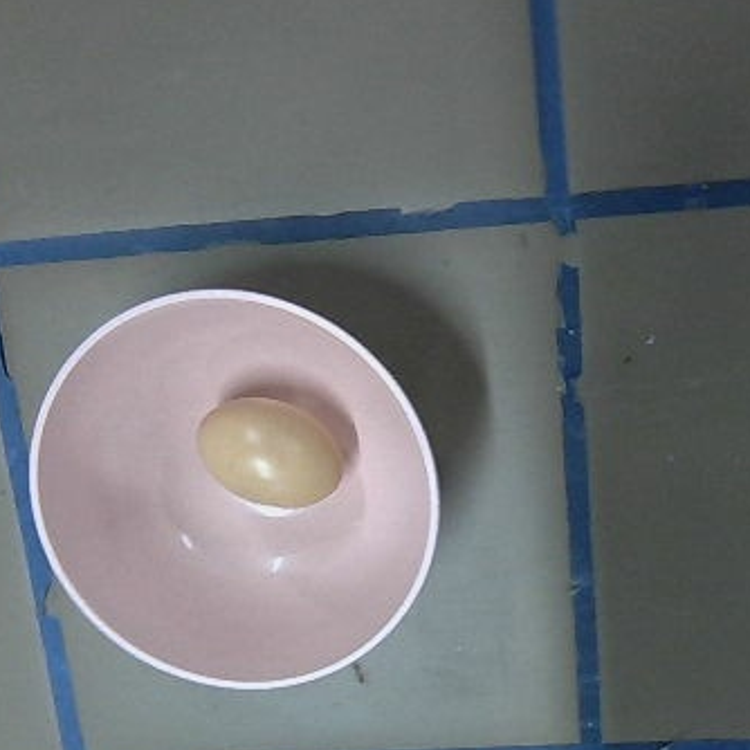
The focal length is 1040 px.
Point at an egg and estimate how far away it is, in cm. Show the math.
Position in the image: (272, 456)
Endpoints: (198, 428), (341, 476)
Apparent span = √((341 - 198)² + (476 - 428)²) = 151 px
Actual span ≈ 5.7 cm
Depth = focal length × actual span / apparent span = 1040 × 5.7 / 151 = 39.3 cm
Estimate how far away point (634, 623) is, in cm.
43.0
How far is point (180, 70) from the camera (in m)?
0.373
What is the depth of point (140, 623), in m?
0.388
